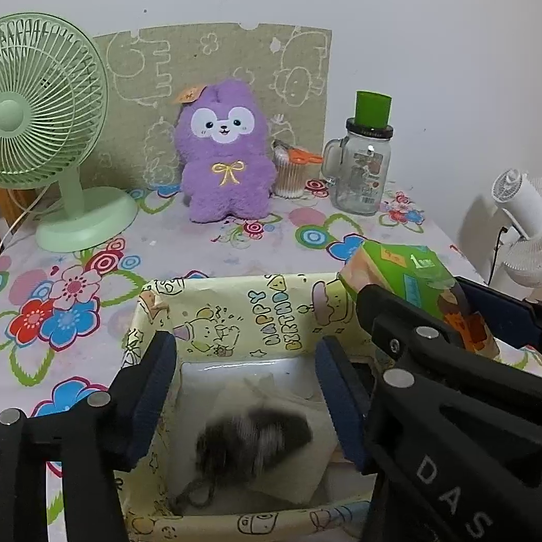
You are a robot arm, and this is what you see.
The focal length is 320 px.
Edge to edge, the purple plush toy spans 5.4 in.
Between the box and the purple plush toy, the one that lies farther from the camera is the purple plush toy.
The camera sees the grey sock at a depth of 7.6 in.
The estimated distance from the flowered tablecloth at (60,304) to the green fan at (27,103) is 8.9 in.
